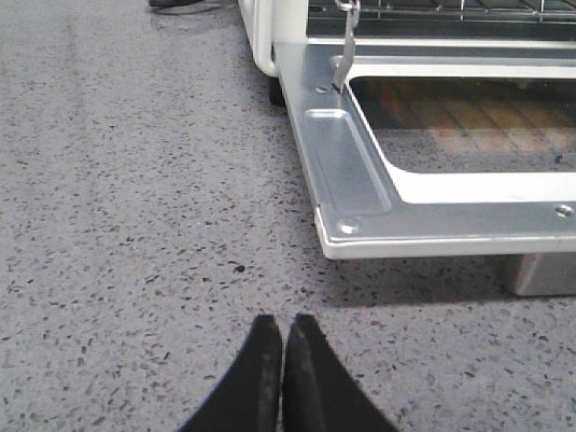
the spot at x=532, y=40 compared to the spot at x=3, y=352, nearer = spot at x=3, y=352
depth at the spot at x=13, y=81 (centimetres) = 33.7
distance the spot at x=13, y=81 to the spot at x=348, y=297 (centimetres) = 27.0
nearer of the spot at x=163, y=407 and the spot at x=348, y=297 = spot at x=163, y=407
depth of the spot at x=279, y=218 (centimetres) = 22.7
